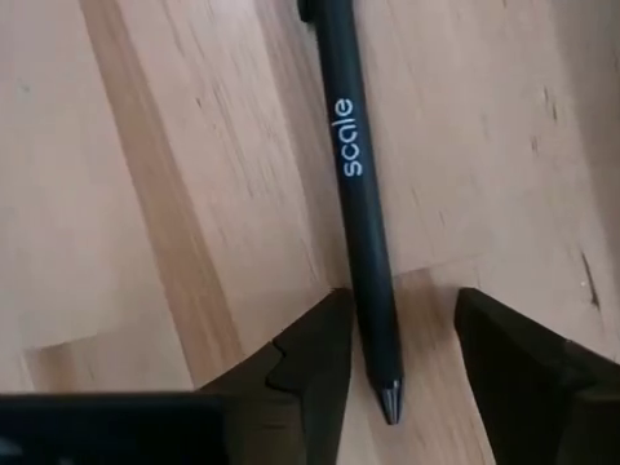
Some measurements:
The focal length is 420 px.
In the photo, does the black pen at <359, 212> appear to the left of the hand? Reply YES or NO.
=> YES.
